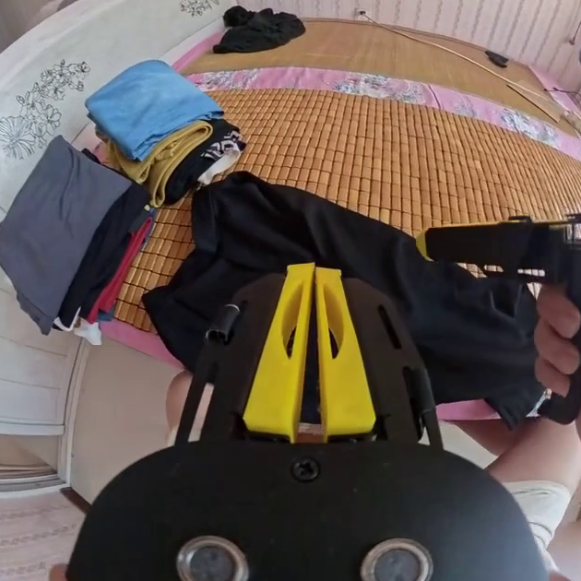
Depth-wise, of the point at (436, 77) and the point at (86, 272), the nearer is the point at (86, 272).
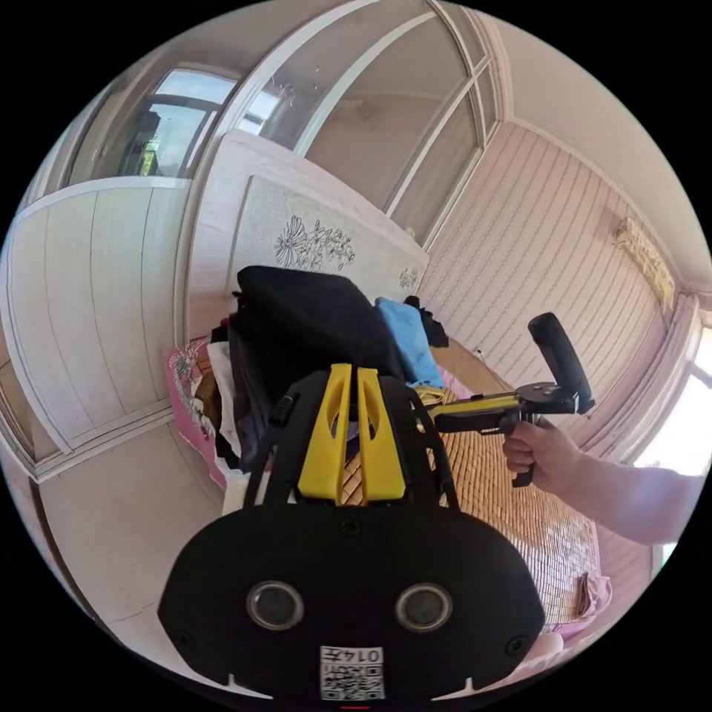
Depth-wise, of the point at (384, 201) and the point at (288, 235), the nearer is the point at (288, 235).
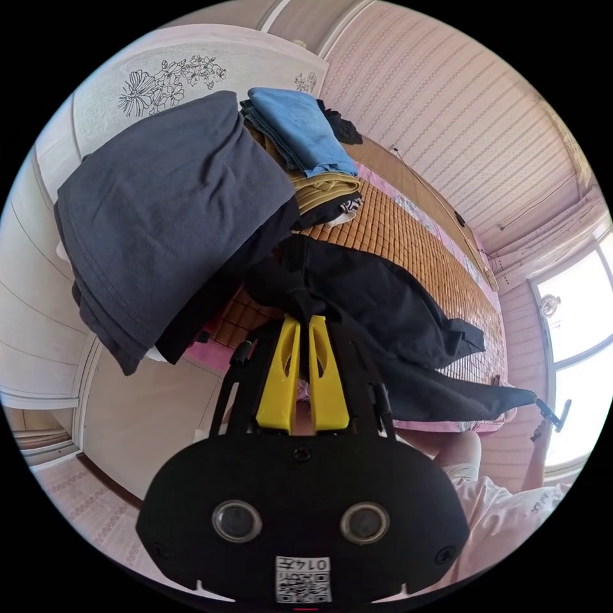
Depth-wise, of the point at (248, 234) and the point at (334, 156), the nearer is the point at (248, 234).
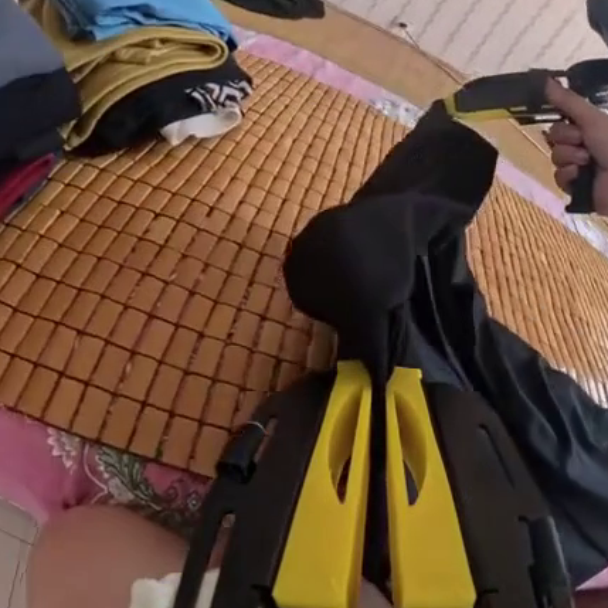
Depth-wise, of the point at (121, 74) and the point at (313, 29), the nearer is the point at (121, 74).
